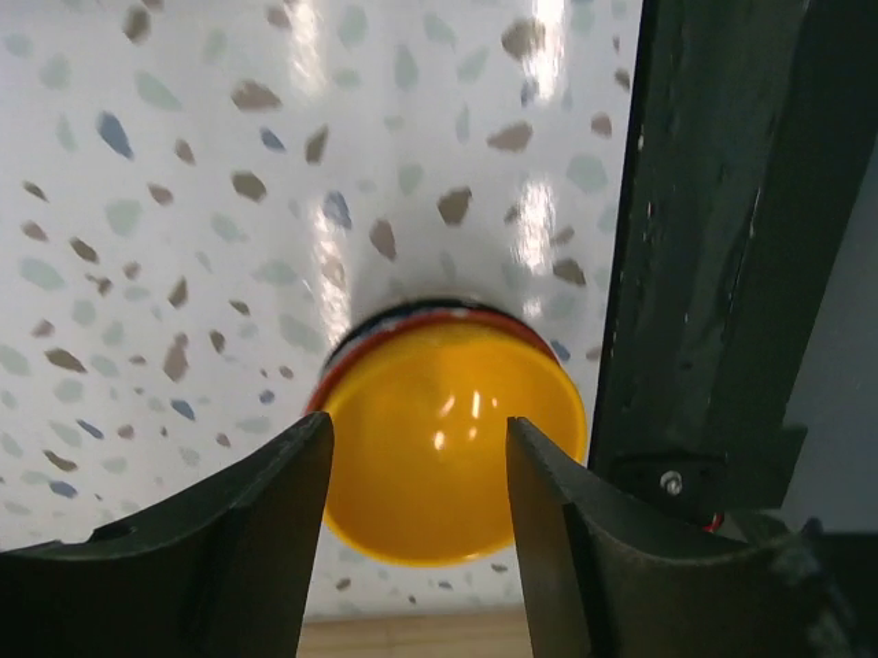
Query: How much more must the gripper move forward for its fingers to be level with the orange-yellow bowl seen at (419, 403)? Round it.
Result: ~3 inches
